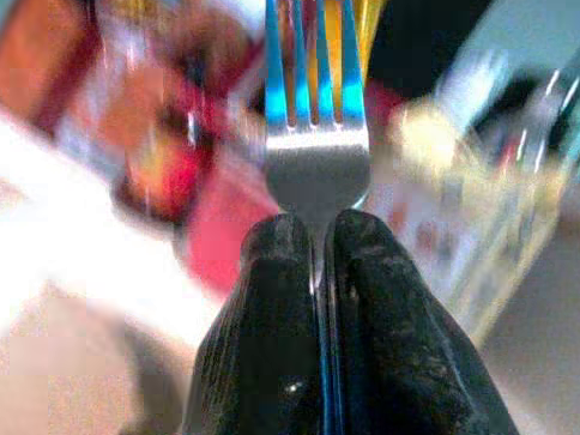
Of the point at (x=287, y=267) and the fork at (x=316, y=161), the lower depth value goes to the point at (x=287, y=267).
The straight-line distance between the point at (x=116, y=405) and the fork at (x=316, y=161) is 0.118 meters.
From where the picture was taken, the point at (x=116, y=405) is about 0.172 meters away.
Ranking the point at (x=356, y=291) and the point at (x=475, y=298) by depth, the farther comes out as the point at (x=475, y=298).
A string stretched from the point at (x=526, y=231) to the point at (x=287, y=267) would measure 0.340 meters.
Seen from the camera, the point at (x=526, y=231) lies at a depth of 0.364 meters.
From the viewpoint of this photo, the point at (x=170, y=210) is 0.380 meters away.
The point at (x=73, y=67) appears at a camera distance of 0.399 meters.
